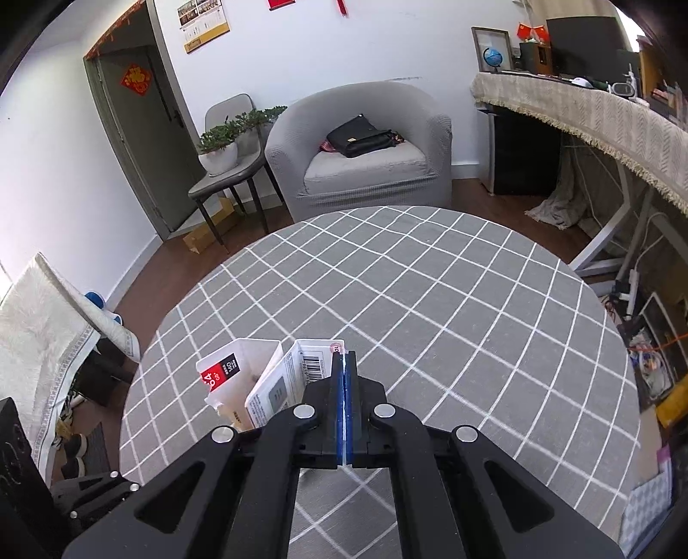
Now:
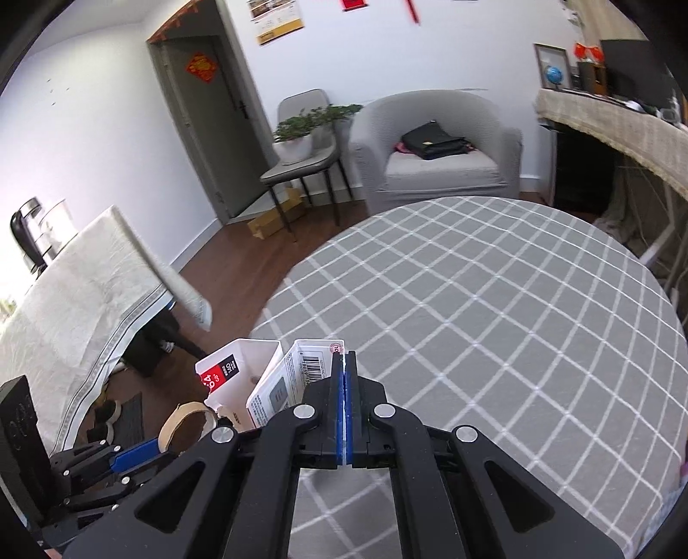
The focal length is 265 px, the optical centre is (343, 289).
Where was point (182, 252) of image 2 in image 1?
[126, 273]
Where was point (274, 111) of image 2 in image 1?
[202, 120]
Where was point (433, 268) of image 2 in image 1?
[276, 318]
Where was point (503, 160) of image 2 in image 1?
[431, 150]
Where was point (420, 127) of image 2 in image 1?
[347, 123]
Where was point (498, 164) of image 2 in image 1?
[426, 155]
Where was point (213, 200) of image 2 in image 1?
[151, 215]
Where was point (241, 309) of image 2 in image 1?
hidden
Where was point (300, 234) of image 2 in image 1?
[233, 245]
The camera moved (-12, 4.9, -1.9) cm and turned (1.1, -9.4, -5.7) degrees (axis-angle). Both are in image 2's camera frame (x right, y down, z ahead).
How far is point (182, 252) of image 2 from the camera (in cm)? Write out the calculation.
Match in image 1: (126, 273)
Lens distortion: too large to triangulate
Depth by eye: about 185.9 cm
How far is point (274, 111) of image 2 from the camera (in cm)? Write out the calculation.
Match in image 1: (202, 120)
Lens distortion: too large to triangulate
Depth by eye: about 142.6 cm
